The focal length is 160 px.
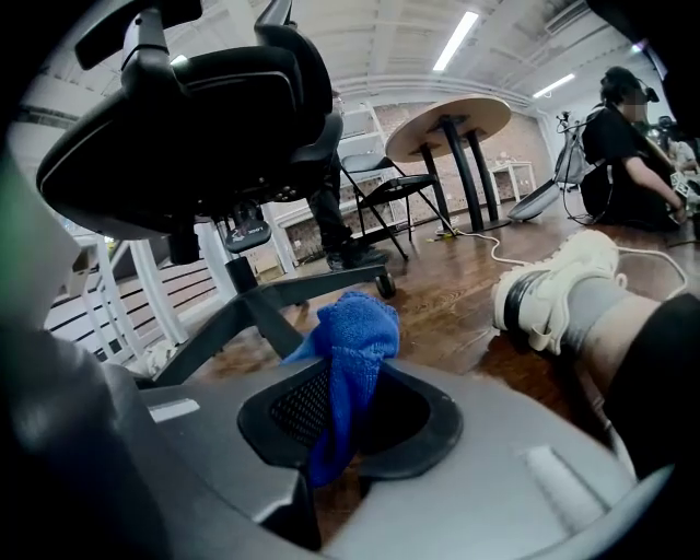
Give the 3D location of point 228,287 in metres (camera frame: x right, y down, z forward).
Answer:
(-0.509, 0.046, 0.585)

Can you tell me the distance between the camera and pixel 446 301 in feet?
1.123

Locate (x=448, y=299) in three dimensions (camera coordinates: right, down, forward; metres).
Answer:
(0.221, 0.053, 0.347)

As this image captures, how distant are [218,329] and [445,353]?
15.35 inches

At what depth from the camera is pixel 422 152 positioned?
3.736 ft

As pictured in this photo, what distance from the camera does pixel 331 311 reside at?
0.341ft

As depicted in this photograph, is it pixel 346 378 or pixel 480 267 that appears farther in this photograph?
pixel 480 267

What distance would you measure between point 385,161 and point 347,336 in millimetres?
1427

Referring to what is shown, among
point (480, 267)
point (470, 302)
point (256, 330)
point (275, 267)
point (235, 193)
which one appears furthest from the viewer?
point (275, 267)

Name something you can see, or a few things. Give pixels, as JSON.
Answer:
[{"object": "round table", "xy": [450, 114]}]

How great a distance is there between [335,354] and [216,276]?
707mm

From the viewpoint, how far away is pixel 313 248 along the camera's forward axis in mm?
2745

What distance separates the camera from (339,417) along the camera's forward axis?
0.086 metres

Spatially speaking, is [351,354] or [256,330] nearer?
[351,354]

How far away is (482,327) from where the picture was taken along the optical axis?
0.745 feet

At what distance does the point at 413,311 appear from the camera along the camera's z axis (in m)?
0.356

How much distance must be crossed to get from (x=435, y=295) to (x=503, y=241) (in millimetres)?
525

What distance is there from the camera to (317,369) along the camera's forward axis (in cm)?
8.7
